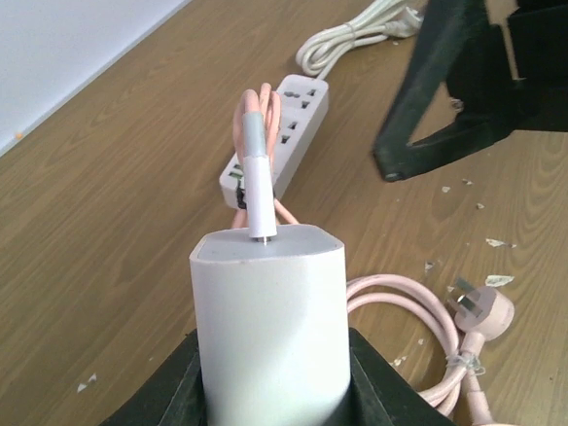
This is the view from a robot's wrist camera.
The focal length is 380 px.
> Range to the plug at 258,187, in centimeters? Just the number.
7.3
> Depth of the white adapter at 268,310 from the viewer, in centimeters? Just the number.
5.9
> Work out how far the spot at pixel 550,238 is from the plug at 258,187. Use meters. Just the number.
0.329
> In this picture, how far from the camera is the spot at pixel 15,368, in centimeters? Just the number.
28.2
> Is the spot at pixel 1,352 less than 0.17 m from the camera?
no
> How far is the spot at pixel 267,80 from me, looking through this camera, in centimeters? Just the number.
44.9
